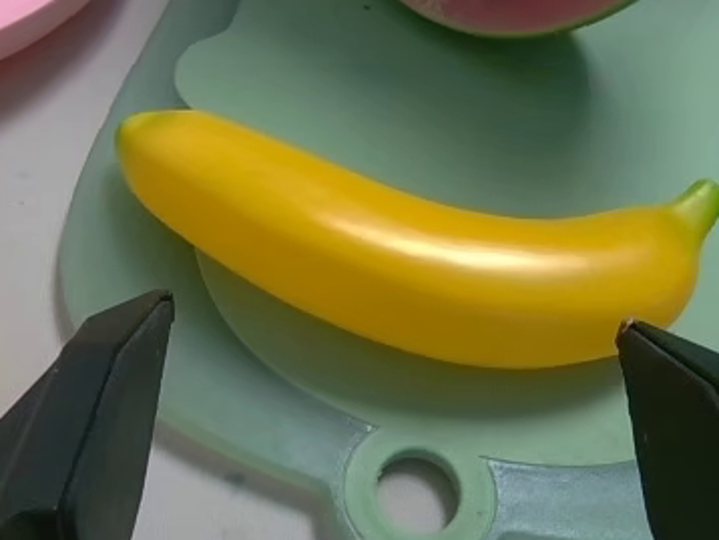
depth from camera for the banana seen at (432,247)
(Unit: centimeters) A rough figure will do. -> Approximately 19 centimeters
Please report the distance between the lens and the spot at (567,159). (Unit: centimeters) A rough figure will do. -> Approximately 25 centimeters
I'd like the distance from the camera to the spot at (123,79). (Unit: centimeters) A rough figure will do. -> Approximately 25 centimeters
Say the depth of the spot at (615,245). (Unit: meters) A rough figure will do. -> Approximately 0.20 meters
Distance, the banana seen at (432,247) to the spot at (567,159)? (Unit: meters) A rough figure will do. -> Approximately 0.08 meters
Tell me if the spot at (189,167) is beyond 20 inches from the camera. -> No
